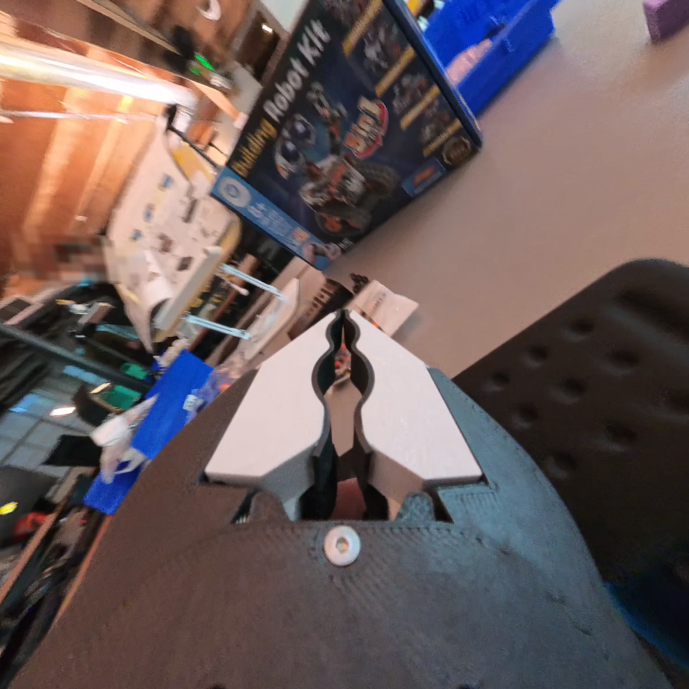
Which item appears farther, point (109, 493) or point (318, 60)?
point (109, 493)

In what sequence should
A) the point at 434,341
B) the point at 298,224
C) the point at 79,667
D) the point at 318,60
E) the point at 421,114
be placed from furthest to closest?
the point at 298,224 > the point at 421,114 > the point at 318,60 > the point at 434,341 > the point at 79,667

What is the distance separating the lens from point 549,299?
0.586 feet

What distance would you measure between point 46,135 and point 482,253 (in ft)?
18.596

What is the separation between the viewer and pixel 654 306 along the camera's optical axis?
122 mm

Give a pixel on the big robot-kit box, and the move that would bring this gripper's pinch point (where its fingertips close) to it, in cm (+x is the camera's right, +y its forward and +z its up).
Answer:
[346,141], offset (0.3, 20.3, 23.3)

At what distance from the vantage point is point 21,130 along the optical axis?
3512mm

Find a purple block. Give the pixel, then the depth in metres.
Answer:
[667,18], 0.213 metres

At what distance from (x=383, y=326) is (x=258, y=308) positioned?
1.959 ft

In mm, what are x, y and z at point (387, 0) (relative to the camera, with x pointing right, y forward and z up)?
(37, 255, 303)

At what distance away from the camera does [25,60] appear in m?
2.172

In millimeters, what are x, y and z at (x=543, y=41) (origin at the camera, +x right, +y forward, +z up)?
(250, 362, 380)

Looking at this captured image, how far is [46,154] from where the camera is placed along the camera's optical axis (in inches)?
145.48

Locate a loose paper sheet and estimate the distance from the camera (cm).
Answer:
(388,309), 29.3 cm

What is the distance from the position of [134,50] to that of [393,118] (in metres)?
4.936

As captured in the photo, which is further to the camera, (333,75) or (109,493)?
(109,493)

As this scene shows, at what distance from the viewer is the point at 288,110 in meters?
0.336

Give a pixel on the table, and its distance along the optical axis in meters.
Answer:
(540, 186), 0.236 meters

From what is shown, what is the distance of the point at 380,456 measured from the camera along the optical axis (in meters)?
0.068

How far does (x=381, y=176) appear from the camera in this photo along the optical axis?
38.4cm
